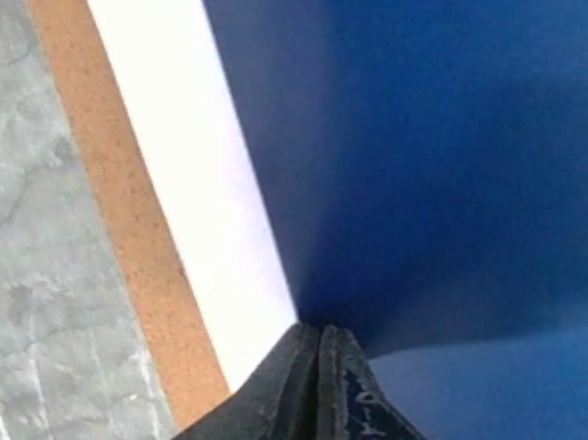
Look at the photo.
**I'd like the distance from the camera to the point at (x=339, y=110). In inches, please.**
5.0 in

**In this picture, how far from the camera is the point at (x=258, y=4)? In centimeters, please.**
12.2 cm

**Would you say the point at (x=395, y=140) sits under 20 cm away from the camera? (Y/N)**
Y

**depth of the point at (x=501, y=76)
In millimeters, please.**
118 mm

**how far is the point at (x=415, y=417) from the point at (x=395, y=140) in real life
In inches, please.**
2.3 in

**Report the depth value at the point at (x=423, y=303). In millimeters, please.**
144 mm

